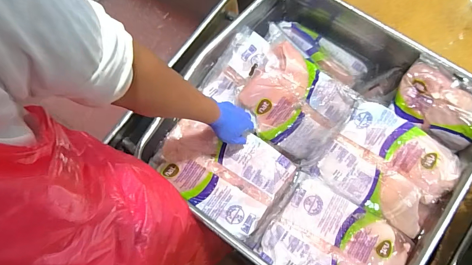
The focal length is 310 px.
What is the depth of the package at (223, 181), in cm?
73.2
